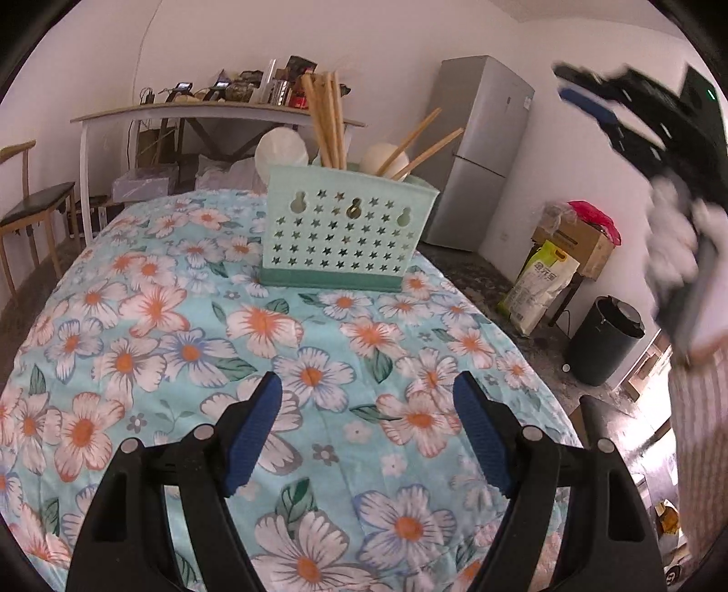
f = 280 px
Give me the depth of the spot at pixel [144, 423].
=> 12.7 centimeters
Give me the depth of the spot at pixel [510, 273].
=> 202.6 centimeters
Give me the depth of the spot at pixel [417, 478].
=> 15.8 centimeters
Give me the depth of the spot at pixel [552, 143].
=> 147.6 centimeters
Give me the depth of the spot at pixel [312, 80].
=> 18.1 centimeters
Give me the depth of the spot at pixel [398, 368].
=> 24.3 centimeters
